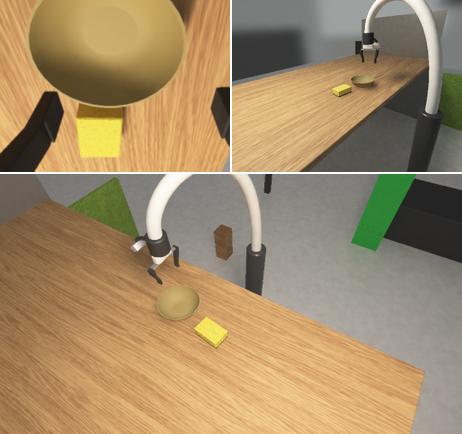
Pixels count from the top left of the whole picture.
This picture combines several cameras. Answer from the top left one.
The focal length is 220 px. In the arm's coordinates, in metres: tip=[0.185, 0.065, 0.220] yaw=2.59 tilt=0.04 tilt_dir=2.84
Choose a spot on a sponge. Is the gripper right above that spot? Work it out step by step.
Sponge: pixel (99, 130)
Spot straight below the gripper: (128, 1)
Error right in the image: about -0.052 m
Error up in the image: about -0.183 m
Image right, in the arm's axes = (cos(yaw), sin(yaw)) = (cos(2.59), sin(2.59)) = (-0.852, 0.524)
Image up, in the arm's axes = (-sin(yaw), cos(yaw)) = (-0.524, -0.852)
Move = error right * image right + error up * image up = -0.052 * (-0.852, 0.524) + (-0.183) * (-0.524, -0.852) = (0.140, 0.129) m
New position = tip + move = (0.185, 0.065) + (0.140, 0.129) = (0.325, 0.194) m
Distance to move = sqrt(0.140^2 + 0.129^2) = 0.190 m
Lined up (within 0.02 m)? 0.190 >= 0.02, so no
